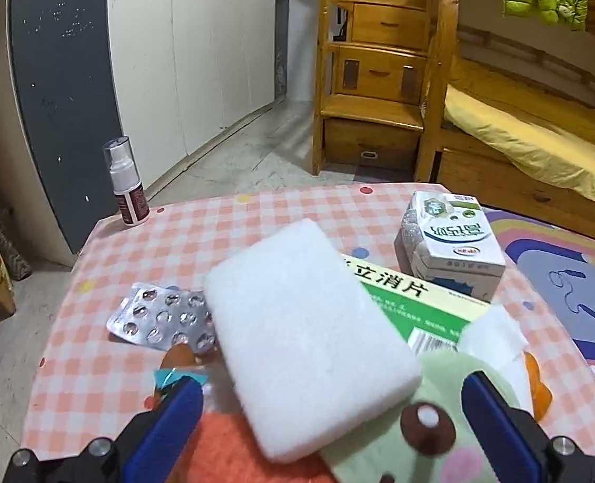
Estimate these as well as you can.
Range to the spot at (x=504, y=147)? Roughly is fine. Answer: 999 millimetres
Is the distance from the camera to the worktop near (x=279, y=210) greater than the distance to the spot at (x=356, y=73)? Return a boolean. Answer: False
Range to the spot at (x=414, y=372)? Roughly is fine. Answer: 106 millimetres
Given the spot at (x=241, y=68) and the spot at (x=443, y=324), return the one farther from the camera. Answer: The spot at (x=241, y=68)
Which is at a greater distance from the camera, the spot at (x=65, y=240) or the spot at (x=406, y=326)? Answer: The spot at (x=65, y=240)
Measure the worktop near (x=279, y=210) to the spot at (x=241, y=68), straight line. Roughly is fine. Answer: 1765 millimetres
